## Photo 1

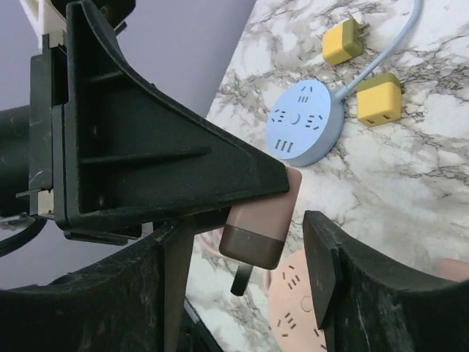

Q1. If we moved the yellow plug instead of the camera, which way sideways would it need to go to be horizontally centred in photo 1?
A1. left

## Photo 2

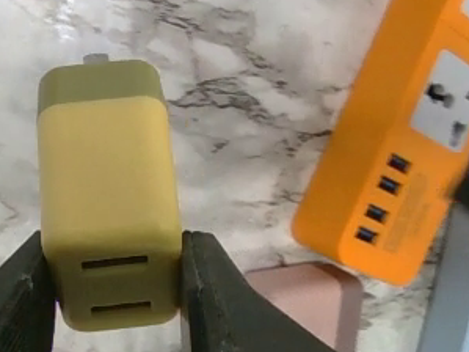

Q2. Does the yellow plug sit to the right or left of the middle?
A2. left

